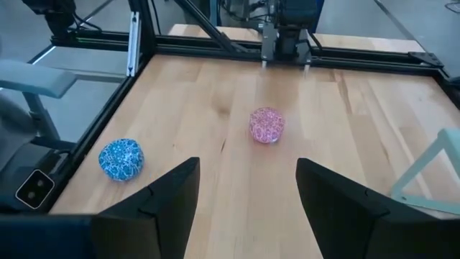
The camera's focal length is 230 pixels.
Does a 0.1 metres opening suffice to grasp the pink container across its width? yes
